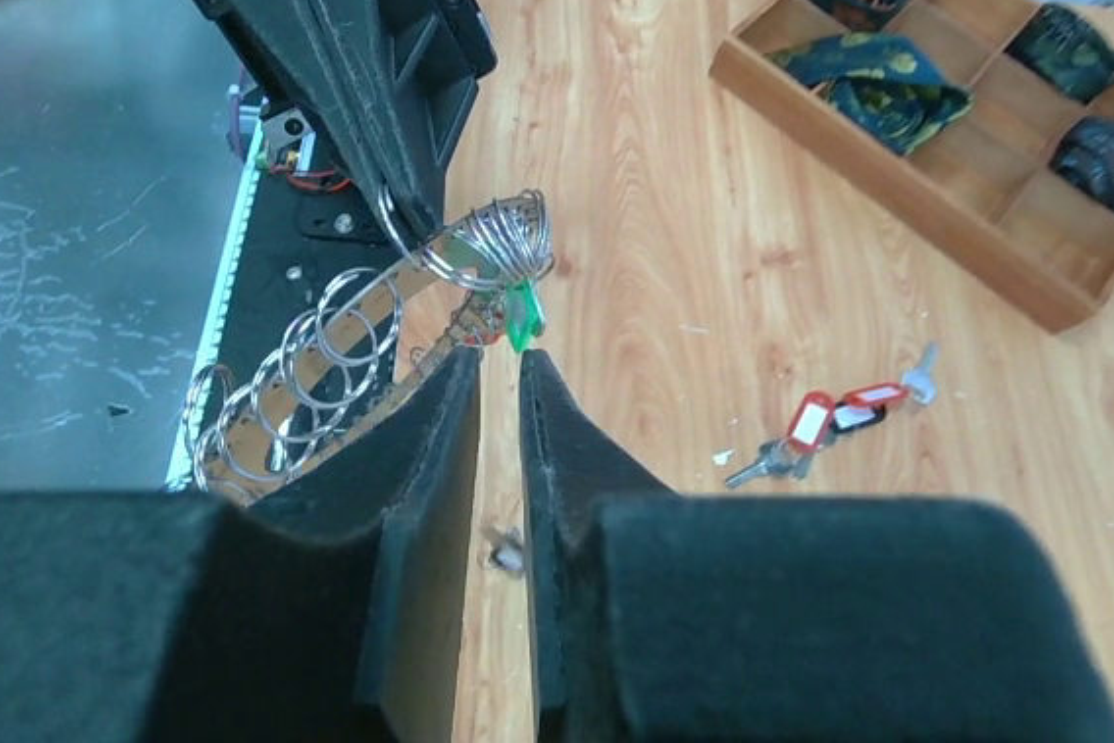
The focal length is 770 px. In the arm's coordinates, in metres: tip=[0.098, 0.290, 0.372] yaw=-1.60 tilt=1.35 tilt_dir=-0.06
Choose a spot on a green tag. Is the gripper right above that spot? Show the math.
Green tag: at (522, 300)
Spot straight below the gripper: (441, 572)
Error right in the picture: about 0.008 m
Error up in the picture: about 0.028 m
Picture right, in the arm's axes = (cos(yaw), sin(yaw)) = (cos(-1.60), sin(-1.60)) = (-0.029, -1.000)
Picture up, in the arm's axes = (-sin(yaw), cos(yaw)) = (1.000, -0.029)
Move = error right * picture right + error up * picture up = 0.008 * (-0.029, -1.000) + 0.028 * (1.000, -0.029) = (0.028, -0.009) m
New position = tip + move = (0.098, 0.290) + (0.028, -0.009) = (0.126, 0.281) m
Distance to move = sqrt(0.028^2 + (-0.009)^2) = 0.029 m
Lined up (within 0.02 m)? 0.029 >= 0.02, so no
